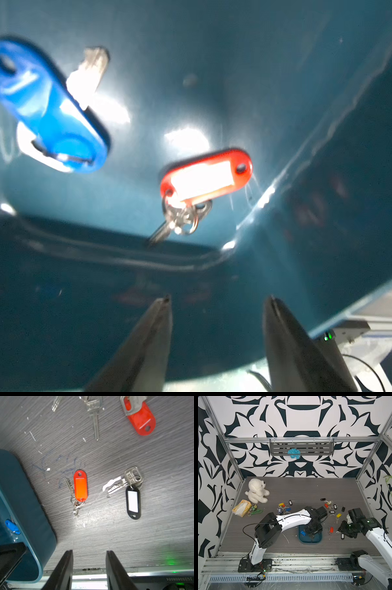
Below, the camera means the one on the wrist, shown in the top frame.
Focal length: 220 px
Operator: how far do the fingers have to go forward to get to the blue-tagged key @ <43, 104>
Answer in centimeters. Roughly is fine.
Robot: ~2 centimeters
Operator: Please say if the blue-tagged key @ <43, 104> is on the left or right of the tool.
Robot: Left
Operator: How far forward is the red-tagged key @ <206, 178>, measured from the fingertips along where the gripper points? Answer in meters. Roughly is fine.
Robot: ~0.04 meters
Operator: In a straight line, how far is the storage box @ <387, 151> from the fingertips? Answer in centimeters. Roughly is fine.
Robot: ~9 centimeters
